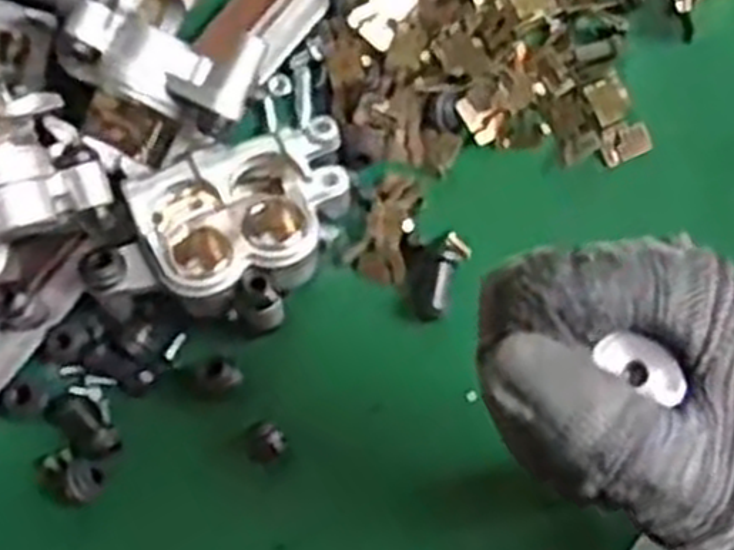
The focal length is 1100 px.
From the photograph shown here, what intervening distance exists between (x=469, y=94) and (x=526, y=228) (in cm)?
6.4

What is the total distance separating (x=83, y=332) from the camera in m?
0.492

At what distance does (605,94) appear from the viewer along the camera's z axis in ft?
1.545

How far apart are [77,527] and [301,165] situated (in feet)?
0.615

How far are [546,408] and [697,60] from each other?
0.275m

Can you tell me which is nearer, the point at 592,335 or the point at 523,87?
the point at 592,335

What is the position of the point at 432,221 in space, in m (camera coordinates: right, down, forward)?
(0.030, -0.024, 0.480)

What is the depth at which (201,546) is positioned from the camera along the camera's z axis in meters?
0.511

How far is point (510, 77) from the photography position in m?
0.481

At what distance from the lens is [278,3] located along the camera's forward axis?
1.726ft

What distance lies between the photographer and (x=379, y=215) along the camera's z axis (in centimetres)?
48.2

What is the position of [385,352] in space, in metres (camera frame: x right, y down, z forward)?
(0.010, 0.034, 0.488)

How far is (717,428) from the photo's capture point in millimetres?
257

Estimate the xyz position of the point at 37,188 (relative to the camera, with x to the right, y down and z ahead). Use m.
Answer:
(-0.121, -0.033, 0.432)

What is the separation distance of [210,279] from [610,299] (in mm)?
230

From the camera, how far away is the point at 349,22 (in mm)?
498

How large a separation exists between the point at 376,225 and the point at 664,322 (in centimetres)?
23.1

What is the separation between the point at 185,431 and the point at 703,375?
0.952ft

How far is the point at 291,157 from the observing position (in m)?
0.447
